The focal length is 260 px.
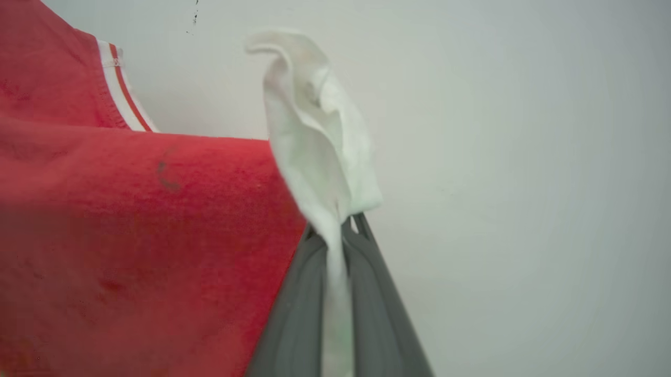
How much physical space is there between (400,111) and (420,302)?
23.5cm

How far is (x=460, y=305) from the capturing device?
12.32 inches

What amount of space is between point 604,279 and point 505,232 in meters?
0.138

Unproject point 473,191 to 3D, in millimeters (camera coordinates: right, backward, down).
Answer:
(150, -275, 7)

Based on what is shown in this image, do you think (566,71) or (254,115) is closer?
(566,71)

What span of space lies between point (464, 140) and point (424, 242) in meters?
0.123

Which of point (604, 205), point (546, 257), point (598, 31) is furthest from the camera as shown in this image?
point (546, 257)

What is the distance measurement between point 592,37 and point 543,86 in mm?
51

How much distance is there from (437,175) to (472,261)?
113 mm

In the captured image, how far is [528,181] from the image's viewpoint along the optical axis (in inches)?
9.45

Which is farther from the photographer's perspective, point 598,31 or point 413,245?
point 413,245

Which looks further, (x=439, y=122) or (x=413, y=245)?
(x=413, y=245)

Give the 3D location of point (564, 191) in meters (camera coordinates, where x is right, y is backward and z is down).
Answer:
(0.219, -0.235, 0.007)

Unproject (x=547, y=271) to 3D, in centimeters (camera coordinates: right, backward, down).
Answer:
(24.9, -28.8, 10.1)

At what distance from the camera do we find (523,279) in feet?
0.966

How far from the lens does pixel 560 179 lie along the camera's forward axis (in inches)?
9.18

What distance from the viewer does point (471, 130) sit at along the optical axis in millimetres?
246

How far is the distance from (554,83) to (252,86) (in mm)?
295

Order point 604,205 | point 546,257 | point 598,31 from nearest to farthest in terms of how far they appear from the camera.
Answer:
point 598,31 < point 604,205 < point 546,257

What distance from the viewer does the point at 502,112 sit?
229 millimetres

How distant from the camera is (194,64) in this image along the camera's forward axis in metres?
0.290

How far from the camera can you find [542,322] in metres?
0.304

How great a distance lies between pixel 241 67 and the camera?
0.934 feet
